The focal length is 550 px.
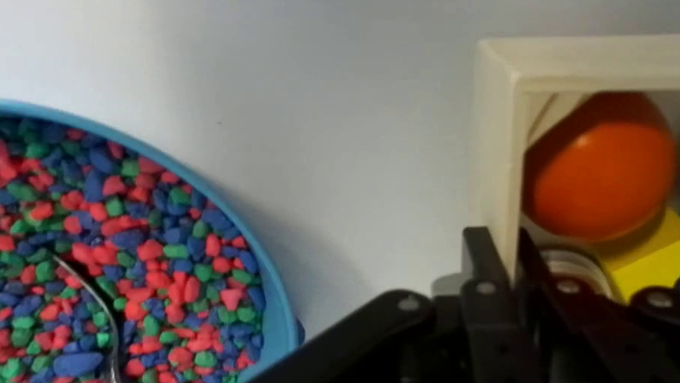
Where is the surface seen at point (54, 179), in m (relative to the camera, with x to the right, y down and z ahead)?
(-0.096, -0.004, 0.200)

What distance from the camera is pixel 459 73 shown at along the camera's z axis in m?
0.23

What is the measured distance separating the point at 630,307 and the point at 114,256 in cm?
18.0

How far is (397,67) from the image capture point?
230mm

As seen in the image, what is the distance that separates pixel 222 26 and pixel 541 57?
12.7cm

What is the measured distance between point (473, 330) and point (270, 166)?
0.16 metres

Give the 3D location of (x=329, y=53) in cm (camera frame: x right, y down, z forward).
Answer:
(-0.4, -5.6, 22.7)

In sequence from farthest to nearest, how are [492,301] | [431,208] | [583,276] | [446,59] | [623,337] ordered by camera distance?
[431,208]
[446,59]
[583,276]
[492,301]
[623,337]

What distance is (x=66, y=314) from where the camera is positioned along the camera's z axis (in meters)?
0.23

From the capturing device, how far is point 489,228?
0.529ft

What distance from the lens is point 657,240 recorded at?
184 mm

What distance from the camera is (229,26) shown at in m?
0.22

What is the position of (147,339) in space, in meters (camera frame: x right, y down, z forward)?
(-0.078, 0.060, 0.234)

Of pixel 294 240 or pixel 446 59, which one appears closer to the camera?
pixel 446 59

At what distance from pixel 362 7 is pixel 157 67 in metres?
0.09

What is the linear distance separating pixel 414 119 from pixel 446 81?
21 mm

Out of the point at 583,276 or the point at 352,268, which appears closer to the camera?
the point at 583,276

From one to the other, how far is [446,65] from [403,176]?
54mm

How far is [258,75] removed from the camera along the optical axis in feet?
0.76

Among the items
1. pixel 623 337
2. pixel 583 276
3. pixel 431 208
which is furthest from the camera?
pixel 431 208

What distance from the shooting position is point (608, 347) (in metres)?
0.09

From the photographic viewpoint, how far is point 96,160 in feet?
0.64

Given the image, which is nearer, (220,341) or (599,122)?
(599,122)
